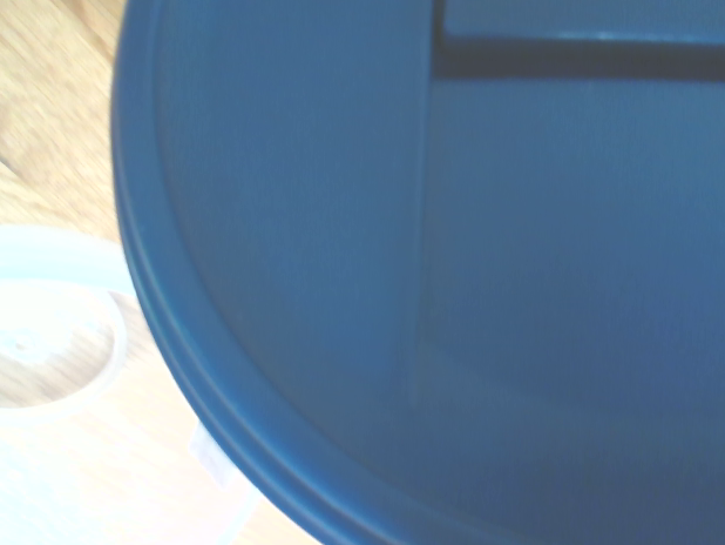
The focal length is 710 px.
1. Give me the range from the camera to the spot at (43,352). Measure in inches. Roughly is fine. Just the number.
12
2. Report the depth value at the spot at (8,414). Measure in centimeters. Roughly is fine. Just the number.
33
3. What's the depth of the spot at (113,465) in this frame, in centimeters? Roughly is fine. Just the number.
37
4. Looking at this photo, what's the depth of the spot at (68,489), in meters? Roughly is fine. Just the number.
0.36
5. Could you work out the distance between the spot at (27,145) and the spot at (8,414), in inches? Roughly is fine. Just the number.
5
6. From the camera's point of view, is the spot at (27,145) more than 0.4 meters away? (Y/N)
N
